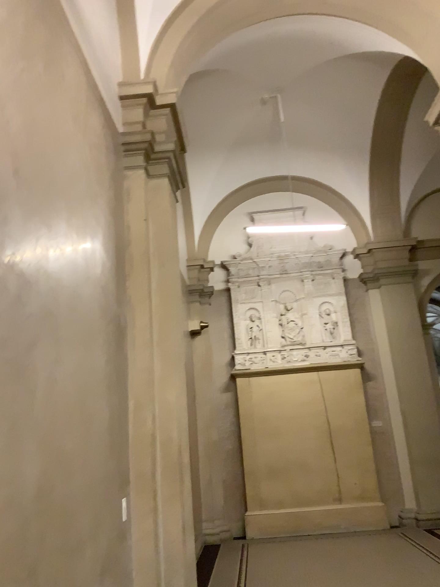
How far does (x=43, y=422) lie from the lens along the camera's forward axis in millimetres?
2199

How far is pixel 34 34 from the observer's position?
98.1 inches

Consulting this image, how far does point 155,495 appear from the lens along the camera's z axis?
3660 millimetres

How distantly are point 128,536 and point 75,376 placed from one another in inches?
54.4

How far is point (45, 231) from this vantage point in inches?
95.9

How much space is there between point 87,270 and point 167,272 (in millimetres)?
1282

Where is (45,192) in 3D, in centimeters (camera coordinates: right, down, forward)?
(-88, -50, 247)

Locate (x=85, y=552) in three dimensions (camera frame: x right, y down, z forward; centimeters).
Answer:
(-71, 137, 257)

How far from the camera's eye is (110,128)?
161 inches

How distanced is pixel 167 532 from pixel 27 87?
3.14m

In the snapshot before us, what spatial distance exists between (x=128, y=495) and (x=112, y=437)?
0.46 metres

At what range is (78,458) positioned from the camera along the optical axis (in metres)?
2.59

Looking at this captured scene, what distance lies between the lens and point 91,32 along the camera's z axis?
3643 millimetres

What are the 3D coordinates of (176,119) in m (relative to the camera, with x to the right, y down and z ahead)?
(-0.43, -1.66, 4.70)

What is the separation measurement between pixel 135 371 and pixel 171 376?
32 centimetres

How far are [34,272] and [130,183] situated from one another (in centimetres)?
224

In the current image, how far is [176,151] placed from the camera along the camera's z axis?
4652 mm

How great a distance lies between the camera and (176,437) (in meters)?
3.94
